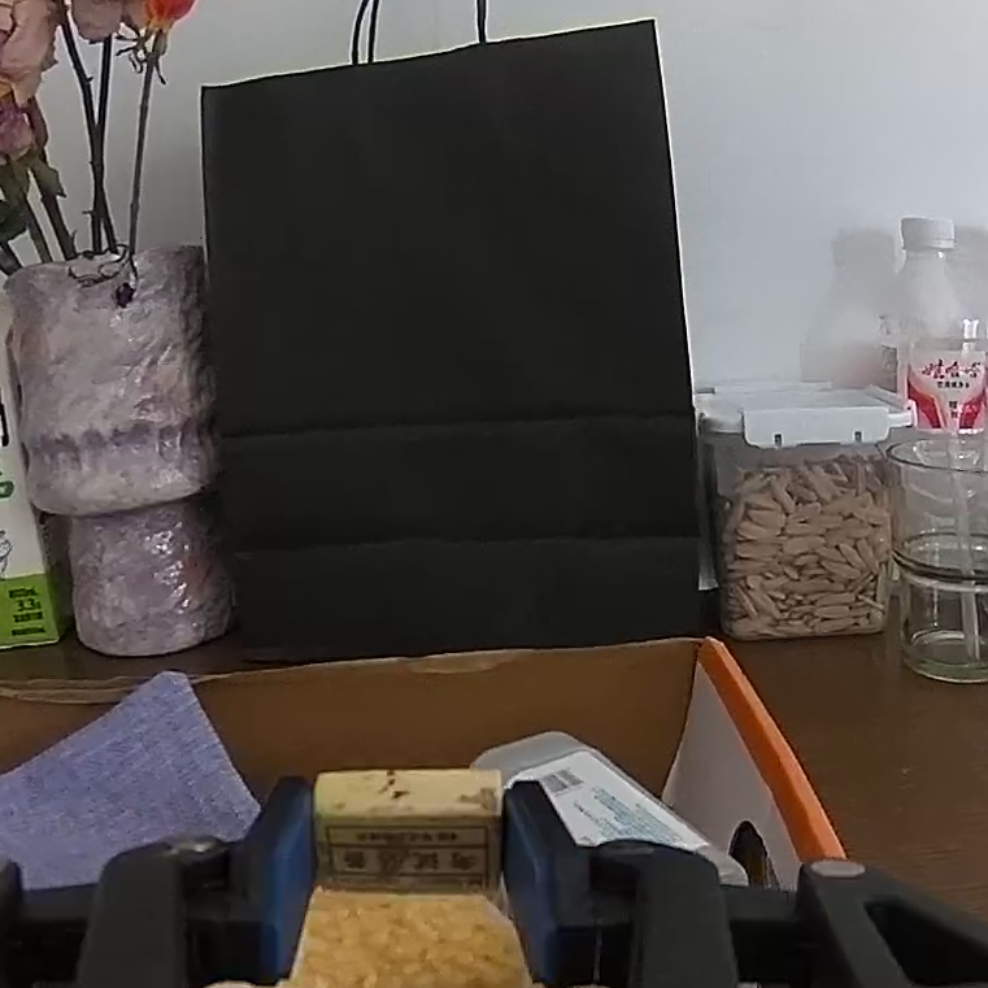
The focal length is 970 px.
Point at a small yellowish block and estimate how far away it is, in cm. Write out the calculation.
Pixel: (404, 828)
Edge pixels: (407, 770), (407, 889)
Span in the image = 889 − 770 = 119 px
Real span ≈ 1.8 cm
Distance = focal length × real span / span in the image = 970 × 1.8 / 119 = 14.7 cm
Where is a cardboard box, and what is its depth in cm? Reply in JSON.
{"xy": [670, 712], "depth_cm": 33.3}
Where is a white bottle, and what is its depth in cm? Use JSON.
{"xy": [944, 365], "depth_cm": 47.9}
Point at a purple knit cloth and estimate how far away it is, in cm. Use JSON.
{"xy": [144, 775], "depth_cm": 32.6}
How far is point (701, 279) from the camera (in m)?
0.553
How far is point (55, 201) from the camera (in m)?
0.488
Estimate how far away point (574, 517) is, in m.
0.497
